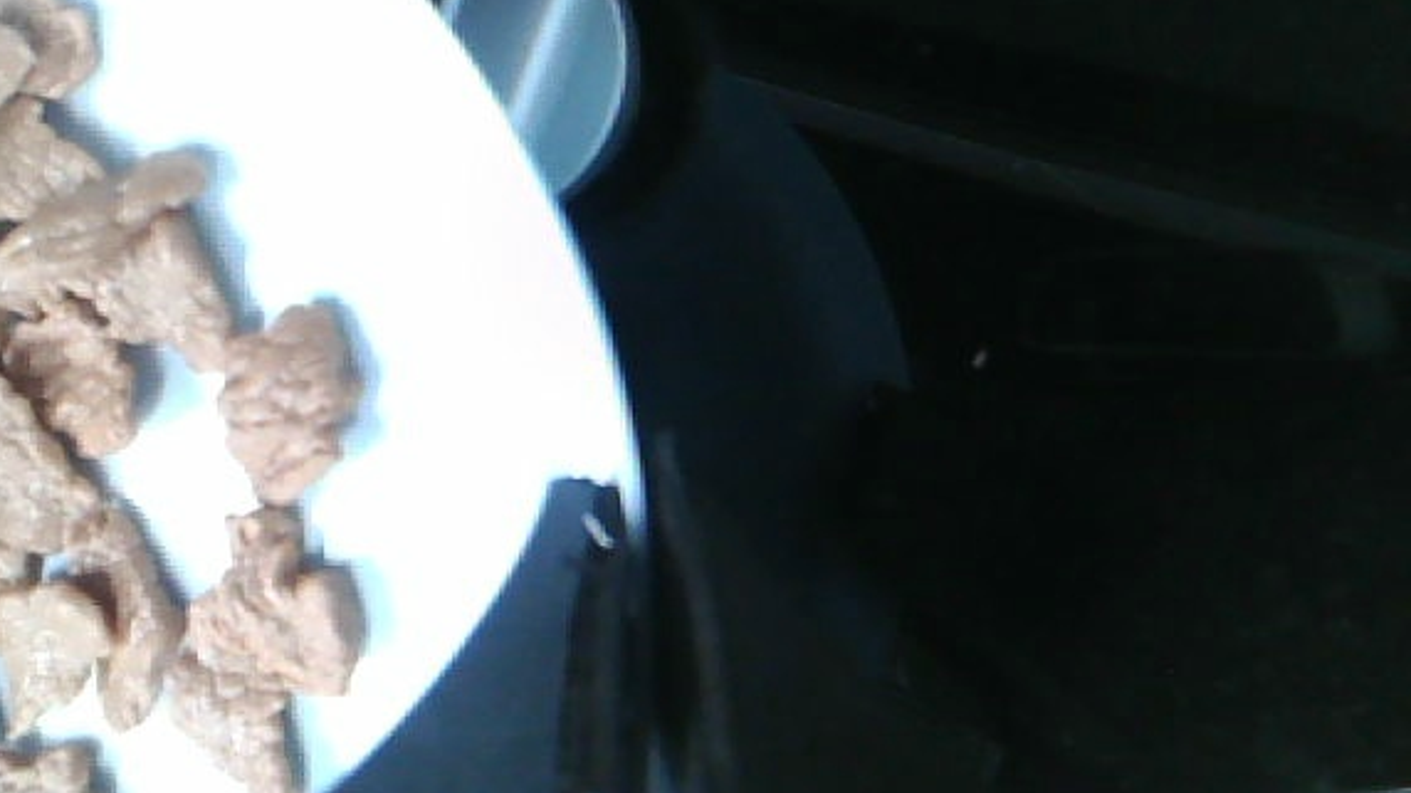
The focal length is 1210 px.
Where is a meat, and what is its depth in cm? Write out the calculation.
Position in the image: (292, 391)
Endpoints: (255, 337), (329, 465)
Span in pixels = sqrt((329 - 255)**2 + (465 - 337)**2) = 148 px
True span ~ 1.7 cm
Depth = focal length * true span / span in pixels = 1210 * 1.7 / 148 = 13.9 cm
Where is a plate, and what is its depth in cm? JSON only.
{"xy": [270, 40], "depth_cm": 13.4}
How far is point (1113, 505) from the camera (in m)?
0.145
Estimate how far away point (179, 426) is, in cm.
14.9
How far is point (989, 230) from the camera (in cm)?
15.3
